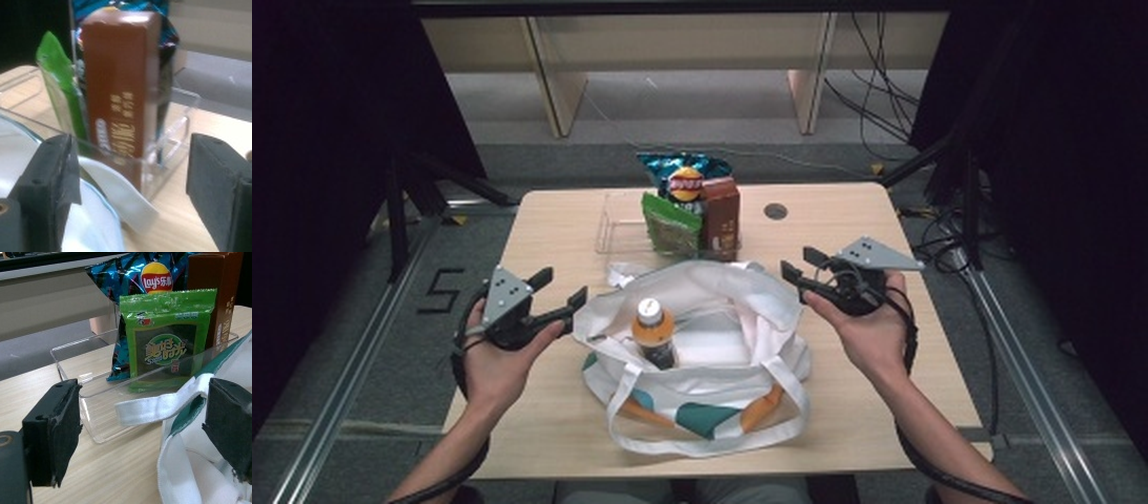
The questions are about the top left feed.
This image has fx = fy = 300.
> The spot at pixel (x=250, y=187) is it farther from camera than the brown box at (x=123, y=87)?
no
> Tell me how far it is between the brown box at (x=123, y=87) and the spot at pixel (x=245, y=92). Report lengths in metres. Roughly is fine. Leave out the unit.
1.90
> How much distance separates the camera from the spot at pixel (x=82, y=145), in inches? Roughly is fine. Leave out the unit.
12
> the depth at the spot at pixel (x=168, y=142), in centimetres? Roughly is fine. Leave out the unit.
40
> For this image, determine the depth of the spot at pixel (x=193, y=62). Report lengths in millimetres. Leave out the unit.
2380
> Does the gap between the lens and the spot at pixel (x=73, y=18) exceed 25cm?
yes
